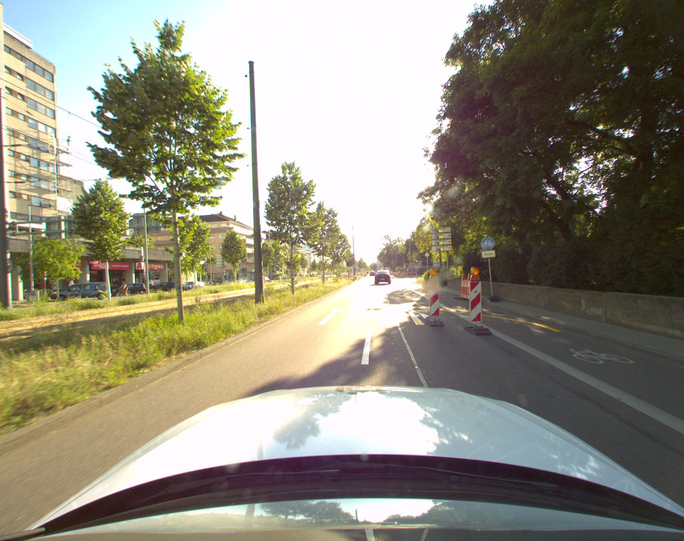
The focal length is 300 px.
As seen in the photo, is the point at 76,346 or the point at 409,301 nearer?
the point at 76,346

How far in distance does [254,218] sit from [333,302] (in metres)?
5.85

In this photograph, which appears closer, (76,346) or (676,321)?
(676,321)

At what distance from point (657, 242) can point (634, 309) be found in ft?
11.6

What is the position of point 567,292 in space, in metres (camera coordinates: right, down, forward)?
(6.85, 0.67, 8.87)

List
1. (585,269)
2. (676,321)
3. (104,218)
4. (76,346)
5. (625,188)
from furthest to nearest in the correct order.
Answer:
(104,218), (585,269), (625,188), (76,346), (676,321)

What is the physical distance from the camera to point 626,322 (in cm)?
671

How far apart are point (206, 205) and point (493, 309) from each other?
10.7m

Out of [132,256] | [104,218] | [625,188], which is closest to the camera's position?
[625,188]

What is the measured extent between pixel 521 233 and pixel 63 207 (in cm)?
6186

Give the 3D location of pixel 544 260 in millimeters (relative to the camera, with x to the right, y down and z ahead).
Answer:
(8282, -384, 12031)

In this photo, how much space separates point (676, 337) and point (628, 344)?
0.99 m

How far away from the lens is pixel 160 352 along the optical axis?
17.9 feet

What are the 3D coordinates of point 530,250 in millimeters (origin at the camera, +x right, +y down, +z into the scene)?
(9844, -1001, 15352)

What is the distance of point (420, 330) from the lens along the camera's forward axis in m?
7.92

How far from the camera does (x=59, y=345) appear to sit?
685cm

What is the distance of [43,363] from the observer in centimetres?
497

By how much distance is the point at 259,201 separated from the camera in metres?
12.5

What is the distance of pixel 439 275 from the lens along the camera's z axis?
30059 mm

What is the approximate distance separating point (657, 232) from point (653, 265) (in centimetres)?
86

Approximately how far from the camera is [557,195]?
12.7 metres

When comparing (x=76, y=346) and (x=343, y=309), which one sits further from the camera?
(x=343, y=309)

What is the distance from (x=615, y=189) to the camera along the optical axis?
828cm
